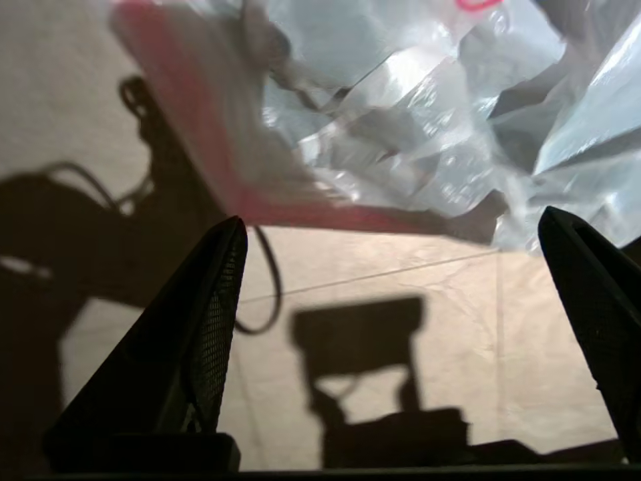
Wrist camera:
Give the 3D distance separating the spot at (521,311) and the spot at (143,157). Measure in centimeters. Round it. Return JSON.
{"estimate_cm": 46}

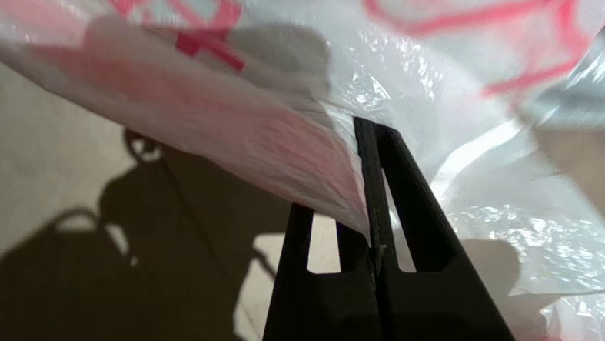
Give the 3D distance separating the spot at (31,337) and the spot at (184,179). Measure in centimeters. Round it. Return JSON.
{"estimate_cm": 18}

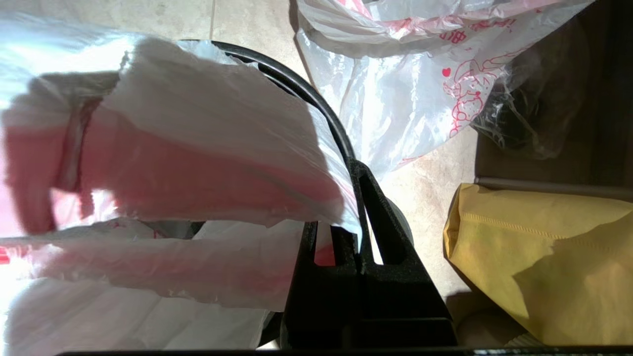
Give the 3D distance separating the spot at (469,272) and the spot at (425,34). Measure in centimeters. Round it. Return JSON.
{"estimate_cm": 43}

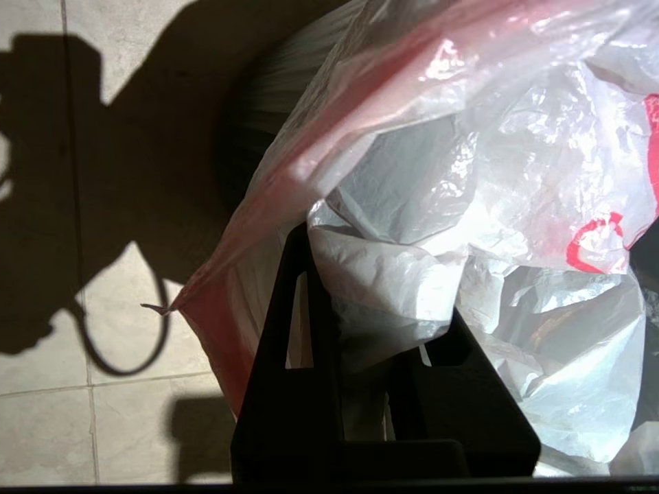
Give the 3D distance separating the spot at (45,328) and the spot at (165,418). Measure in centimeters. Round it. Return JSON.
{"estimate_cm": 14}

